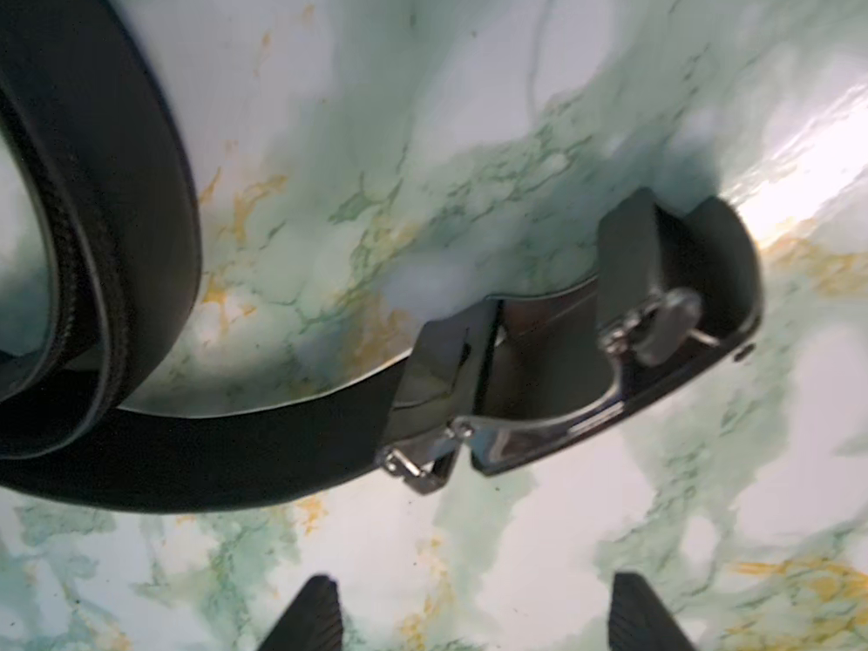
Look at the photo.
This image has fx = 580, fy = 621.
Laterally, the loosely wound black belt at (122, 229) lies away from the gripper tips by 74 mm left.
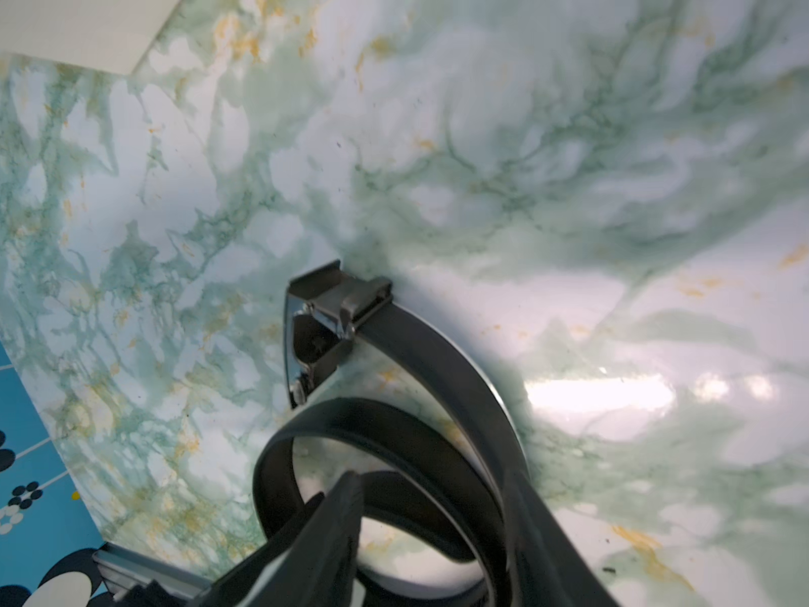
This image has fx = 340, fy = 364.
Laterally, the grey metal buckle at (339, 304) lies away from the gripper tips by 38 mm left.
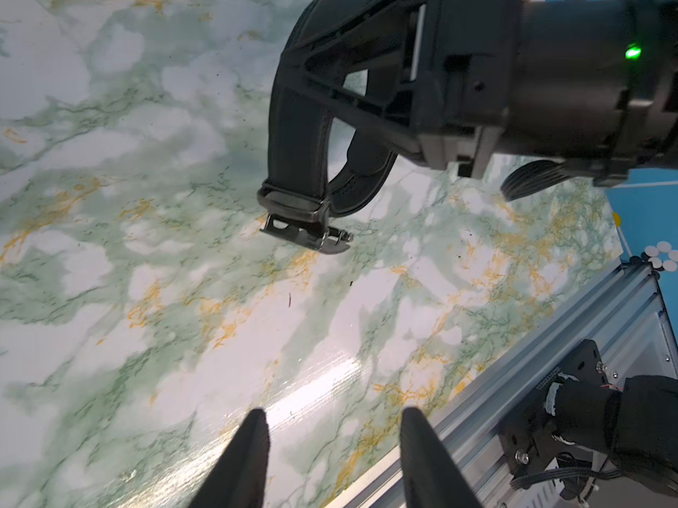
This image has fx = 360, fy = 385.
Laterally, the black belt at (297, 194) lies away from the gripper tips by 16 mm left.
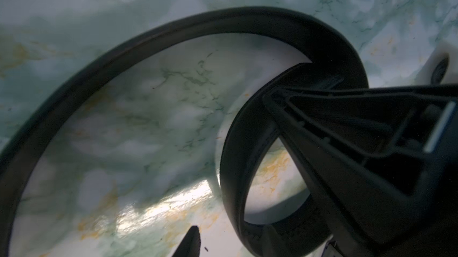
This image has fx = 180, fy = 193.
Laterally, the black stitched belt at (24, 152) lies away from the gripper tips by 94 mm left.
